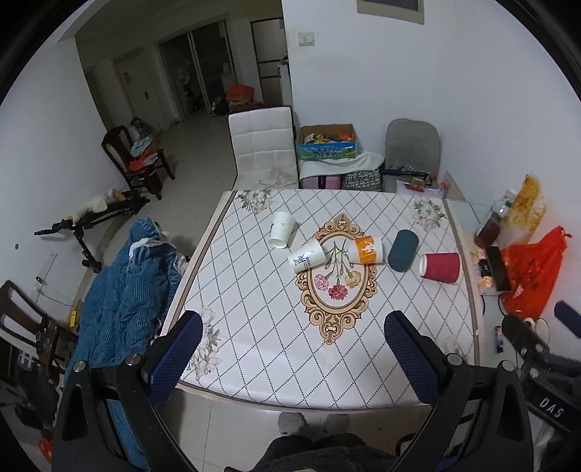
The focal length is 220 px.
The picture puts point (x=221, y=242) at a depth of 26.9 inches.
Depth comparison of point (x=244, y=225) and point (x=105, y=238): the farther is point (x=105, y=238).
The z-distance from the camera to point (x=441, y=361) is 2.6 inches.
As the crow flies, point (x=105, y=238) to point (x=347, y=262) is 94.6 inches.
